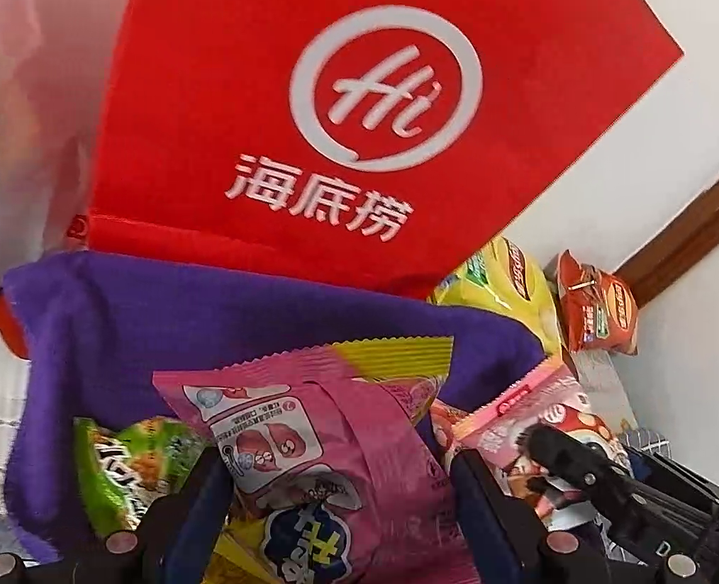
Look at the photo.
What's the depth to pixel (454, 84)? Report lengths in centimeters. 17.5 centimeters
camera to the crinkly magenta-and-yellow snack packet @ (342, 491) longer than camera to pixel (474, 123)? No
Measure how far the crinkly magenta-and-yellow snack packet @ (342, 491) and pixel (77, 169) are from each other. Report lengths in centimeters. 21.8 centimeters
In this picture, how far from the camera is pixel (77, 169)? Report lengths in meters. 0.200 meters
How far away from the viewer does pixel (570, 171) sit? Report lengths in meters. 0.411 meters
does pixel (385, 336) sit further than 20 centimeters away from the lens Yes
